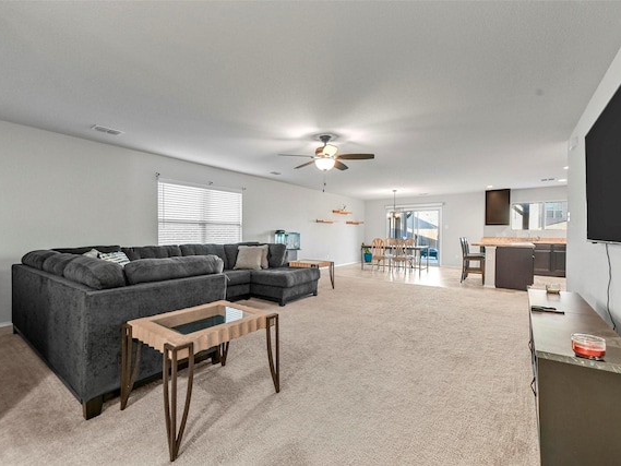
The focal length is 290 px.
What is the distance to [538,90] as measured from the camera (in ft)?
8.41

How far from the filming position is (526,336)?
10.2 ft

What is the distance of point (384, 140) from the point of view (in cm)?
395

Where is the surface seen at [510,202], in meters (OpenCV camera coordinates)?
(5.67, -0.87, 8.29)

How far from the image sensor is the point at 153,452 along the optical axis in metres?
1.42

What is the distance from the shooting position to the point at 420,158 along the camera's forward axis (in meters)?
4.92

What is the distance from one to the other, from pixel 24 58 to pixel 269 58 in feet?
5.94

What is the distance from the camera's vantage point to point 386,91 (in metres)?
2.59

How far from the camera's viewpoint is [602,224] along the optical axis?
5.96 feet

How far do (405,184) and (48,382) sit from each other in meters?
7.34

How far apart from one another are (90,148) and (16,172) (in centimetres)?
86

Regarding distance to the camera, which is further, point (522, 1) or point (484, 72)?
point (484, 72)

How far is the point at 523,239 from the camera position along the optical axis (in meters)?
8.01

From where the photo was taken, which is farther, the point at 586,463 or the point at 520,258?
the point at 520,258

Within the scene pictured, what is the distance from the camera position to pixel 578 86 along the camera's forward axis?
2498mm

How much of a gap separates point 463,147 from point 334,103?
2.52 m

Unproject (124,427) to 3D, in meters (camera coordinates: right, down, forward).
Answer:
(-1.04, 1.08, 1.61)

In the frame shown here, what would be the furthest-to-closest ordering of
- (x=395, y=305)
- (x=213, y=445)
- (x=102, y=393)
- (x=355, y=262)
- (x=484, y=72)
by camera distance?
1. (x=355, y=262)
2. (x=395, y=305)
3. (x=484, y=72)
4. (x=102, y=393)
5. (x=213, y=445)

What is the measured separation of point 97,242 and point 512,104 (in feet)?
17.6

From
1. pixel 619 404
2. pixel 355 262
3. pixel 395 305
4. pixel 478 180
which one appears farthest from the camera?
pixel 355 262

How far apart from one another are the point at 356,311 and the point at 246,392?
232 cm

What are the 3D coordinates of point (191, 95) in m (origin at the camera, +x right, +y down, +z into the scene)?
(-1.11, -1.28, 2.70)

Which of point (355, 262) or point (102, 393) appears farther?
point (355, 262)
